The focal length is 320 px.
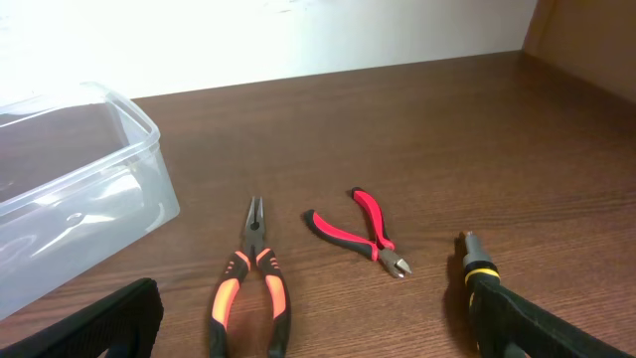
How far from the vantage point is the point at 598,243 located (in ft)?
0.940

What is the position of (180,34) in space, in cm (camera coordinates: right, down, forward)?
(-22.3, -23.8, 53.1)

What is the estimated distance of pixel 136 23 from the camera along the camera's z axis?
50.9 cm

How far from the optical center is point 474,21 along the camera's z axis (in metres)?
0.615

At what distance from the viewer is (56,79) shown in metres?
0.535

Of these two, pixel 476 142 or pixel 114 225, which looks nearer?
pixel 114 225

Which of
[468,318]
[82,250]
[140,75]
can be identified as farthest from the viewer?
[140,75]

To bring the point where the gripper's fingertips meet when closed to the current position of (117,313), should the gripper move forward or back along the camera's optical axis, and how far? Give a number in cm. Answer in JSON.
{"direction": "back", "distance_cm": 2.0}

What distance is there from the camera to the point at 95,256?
11.40 inches

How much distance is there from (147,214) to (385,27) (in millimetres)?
509

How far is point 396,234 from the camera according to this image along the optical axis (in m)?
0.307

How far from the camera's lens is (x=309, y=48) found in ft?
1.925

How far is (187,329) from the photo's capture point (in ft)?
0.801

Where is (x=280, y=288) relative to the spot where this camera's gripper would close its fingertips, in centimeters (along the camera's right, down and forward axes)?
(-2.6, 5.1, 15.5)

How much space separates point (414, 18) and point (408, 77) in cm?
11.0

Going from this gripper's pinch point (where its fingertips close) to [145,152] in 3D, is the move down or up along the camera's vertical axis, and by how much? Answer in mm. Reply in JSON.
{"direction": "up", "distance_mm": 56}

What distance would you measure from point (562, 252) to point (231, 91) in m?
0.520

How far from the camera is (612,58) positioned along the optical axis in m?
0.499

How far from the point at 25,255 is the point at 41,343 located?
252 millimetres

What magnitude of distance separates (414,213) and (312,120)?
223mm

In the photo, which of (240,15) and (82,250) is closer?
(82,250)

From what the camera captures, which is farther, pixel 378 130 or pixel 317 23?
pixel 317 23

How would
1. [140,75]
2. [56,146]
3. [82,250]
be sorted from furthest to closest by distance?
[140,75] → [56,146] → [82,250]

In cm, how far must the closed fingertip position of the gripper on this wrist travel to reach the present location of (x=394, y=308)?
17.9

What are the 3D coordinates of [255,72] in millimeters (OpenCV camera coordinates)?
(-109, -195, 594)

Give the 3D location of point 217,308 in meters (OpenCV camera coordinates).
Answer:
(-0.073, 0.097, 0.239)

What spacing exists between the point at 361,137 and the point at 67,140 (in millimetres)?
373
